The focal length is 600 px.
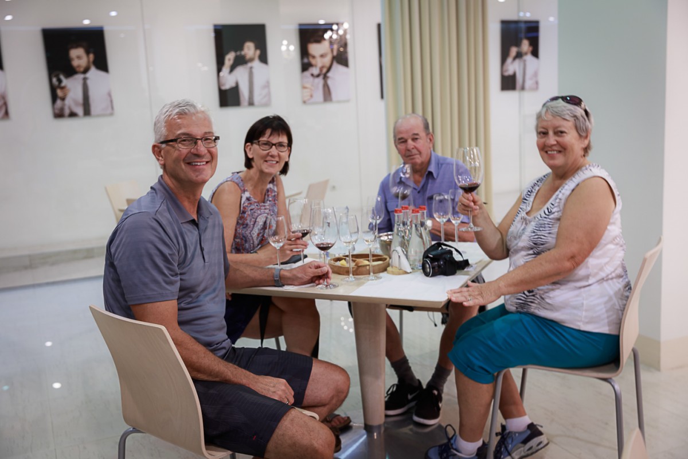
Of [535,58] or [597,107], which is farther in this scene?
[535,58]

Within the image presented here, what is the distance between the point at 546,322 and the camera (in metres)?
2.14

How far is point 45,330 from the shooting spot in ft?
14.3

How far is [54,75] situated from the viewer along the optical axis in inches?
190

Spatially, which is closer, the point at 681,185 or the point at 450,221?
the point at 450,221

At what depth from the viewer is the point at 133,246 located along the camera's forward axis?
66.8 inches

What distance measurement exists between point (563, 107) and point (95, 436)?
255 centimetres

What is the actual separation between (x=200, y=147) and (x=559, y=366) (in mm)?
1440

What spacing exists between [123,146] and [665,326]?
4218 mm

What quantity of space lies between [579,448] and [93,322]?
137 inches

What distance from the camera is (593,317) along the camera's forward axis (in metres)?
2.09

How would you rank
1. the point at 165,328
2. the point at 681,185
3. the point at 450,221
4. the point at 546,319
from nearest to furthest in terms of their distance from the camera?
the point at 165,328 → the point at 546,319 → the point at 450,221 → the point at 681,185

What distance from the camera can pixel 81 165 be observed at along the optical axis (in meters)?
5.01

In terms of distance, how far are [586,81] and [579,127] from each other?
1.51 m

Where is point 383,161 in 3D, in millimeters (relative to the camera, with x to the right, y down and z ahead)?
(389, -664, 5895)

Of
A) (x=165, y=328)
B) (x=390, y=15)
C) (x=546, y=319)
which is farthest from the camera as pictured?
(x=390, y=15)

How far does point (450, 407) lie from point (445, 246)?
0.97 meters

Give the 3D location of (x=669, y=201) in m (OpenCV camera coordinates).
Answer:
(1.69, -0.14, 3.13)

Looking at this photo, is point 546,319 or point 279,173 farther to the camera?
point 279,173

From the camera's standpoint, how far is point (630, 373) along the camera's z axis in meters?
3.22

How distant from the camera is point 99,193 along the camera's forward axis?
16.7 ft

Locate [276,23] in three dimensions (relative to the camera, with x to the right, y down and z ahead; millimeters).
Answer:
(-592, -1810, 5301)

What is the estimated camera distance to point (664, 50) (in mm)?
3008
